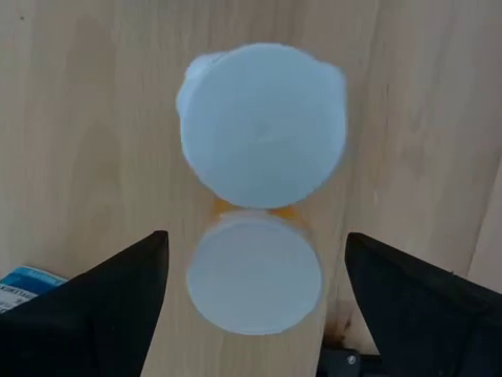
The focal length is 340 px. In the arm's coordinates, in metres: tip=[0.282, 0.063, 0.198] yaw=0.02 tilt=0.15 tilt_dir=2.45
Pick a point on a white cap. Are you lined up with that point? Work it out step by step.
White cap: at (253, 272)
Where the gripper would land: (264, 250)
Offset right in the picture ≈ -0.003 m
Offset up in the picture ≈ -0.006 m
Picture right, in the arm's axes = (cos(yaw), sin(yaw)) = (cos(0.02), sin(0.02)) = (1.000, 0.020)
Picture up, in the arm's axes = (-sin(yaw), cos(yaw)) = (-0.020, 1.000)
Move = offset right × picture right + offset up × picture up = -0.003 × (1.000, 0.020) + (-0.006) × (-0.020, 1.000) = (-0.003, -0.006) m
New position = tip + move = (0.282, 0.063) + (-0.003, -0.006) = (0.279, 0.057) m
Distance to move = √((-0.003)² + (-0.006)²) = 0.007 m
Lined up (within 0.02 m)? 0.007 < 0.02, so yes
